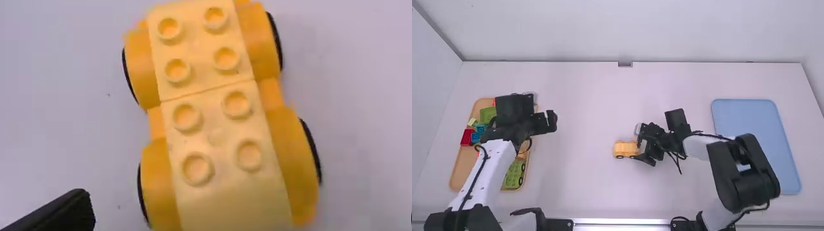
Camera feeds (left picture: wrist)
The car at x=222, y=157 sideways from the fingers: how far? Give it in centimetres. 0.9 left
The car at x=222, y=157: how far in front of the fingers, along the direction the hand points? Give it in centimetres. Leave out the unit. 0.8
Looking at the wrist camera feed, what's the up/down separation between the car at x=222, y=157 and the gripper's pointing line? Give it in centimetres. 1.1 up
